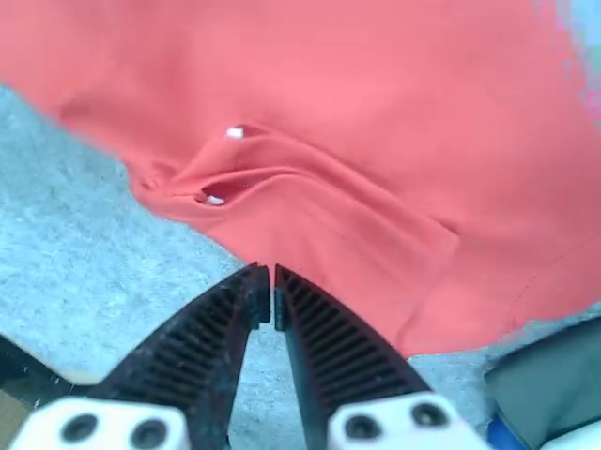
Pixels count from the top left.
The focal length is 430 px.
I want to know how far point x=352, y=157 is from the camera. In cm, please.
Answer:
approx. 15.9 cm
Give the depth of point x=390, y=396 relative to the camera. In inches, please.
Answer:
approx. 3.2 in
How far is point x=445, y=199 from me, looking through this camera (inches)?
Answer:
approx. 6.5 in
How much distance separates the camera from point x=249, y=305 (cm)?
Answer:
approx. 11.8 cm
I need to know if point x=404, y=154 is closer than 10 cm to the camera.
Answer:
no
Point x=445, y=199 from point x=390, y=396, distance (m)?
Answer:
approx. 0.100 m
